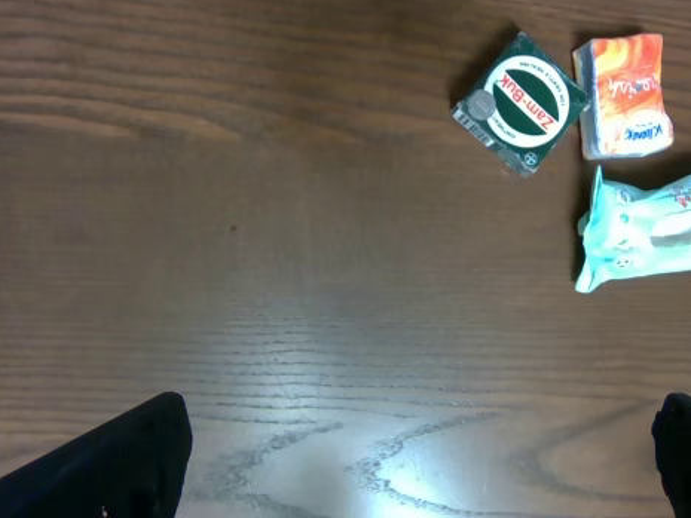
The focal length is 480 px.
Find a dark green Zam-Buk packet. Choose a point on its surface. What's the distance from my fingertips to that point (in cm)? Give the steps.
Where the fingertips would meet: at (413, 422), depth ≈ 9.5 cm
Dark green Zam-Buk packet: at (519, 110), depth ≈ 29.7 cm
Ahead = object depth − fingertip depth = 29.7 − 9.5 = 20.2 cm
Right of the fingertips ≈ 6.3 cm
Down from the fingertips ≈ -12.1 cm
Straight-line distance = √(ahead² + right² + down²) = √(20.2² + 6.3² + (-12.1)²) = 24.4 cm
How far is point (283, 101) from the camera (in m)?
0.298
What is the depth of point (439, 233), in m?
0.318
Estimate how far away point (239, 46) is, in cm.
29.2
